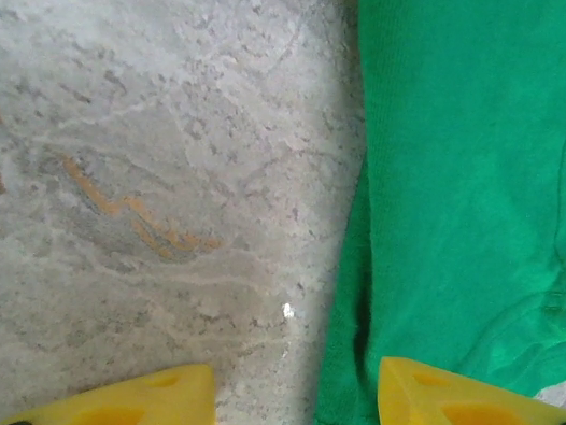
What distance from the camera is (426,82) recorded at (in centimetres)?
9.9

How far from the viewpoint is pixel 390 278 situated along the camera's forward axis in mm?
105

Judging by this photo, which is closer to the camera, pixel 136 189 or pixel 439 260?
pixel 136 189

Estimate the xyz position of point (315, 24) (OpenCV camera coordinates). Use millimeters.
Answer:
(7, -38, 85)

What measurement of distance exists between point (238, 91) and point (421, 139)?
0.049 meters

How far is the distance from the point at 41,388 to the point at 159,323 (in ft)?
0.069

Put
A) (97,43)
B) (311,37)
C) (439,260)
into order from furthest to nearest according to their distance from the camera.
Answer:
(439,260), (311,37), (97,43)

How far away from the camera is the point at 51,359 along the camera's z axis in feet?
0.226

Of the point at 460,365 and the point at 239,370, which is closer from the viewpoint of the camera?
the point at 239,370

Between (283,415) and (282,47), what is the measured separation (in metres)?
0.082

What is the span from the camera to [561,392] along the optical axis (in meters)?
0.187

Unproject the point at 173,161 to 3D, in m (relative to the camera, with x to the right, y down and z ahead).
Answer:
(-0.019, -0.009, 0.074)

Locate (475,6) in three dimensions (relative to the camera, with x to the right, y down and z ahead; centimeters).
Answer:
(4.7, -5.0, 10.2)

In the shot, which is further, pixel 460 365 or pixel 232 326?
pixel 460 365

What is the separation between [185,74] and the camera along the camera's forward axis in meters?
0.073

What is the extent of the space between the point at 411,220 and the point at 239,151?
5.0cm

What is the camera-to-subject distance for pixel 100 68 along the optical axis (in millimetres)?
66

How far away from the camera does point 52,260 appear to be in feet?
0.218

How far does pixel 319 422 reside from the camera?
104 mm

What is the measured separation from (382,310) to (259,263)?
0.038m

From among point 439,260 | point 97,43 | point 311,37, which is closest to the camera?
point 97,43

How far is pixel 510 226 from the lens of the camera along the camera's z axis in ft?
0.440
